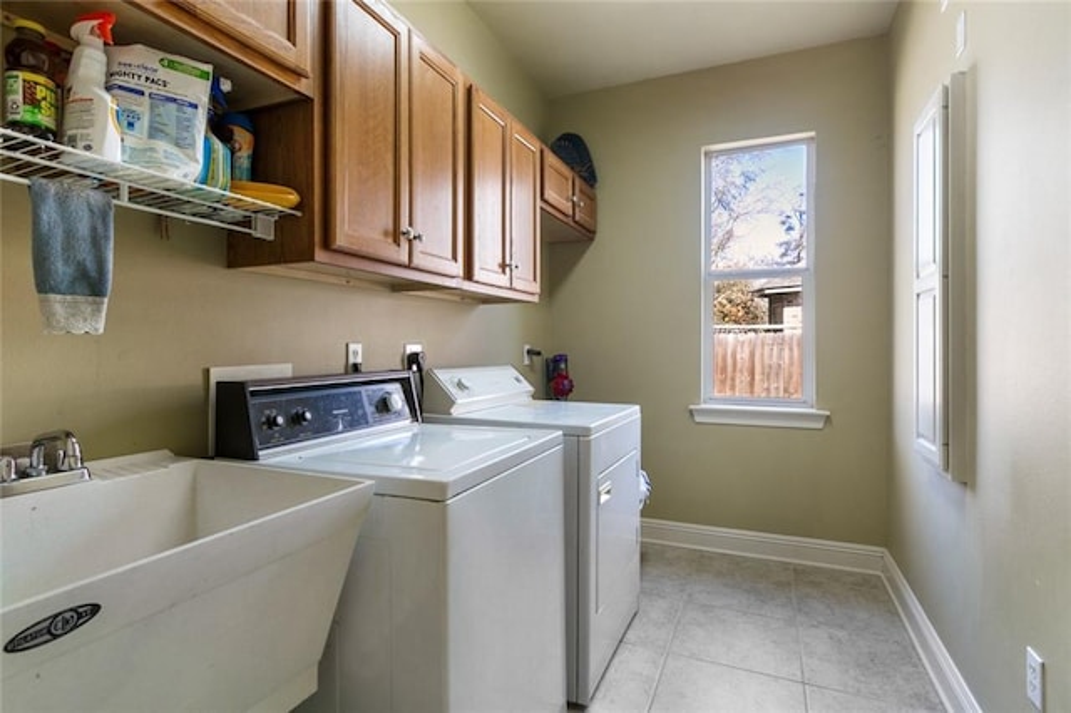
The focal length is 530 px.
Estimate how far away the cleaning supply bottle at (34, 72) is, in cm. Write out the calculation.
Opposite edges: (31, 22), (31, 135)
Real size ≈ 19.5 cm
Size in pixels = 135 - 22 = 113 px
Depth = focal length · real size / size in pixels = 530 · 19.5 / 113 = 91.5 cm
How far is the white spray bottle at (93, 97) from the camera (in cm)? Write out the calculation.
Opposite edges: (94, 12), (94, 155)
Real size ≈ 25.0 cm
Size in pixels = 155 - 12 = 143 px
Depth = focal length · real size / size in pixels = 530 · 25.0 / 143 = 92.7 cm
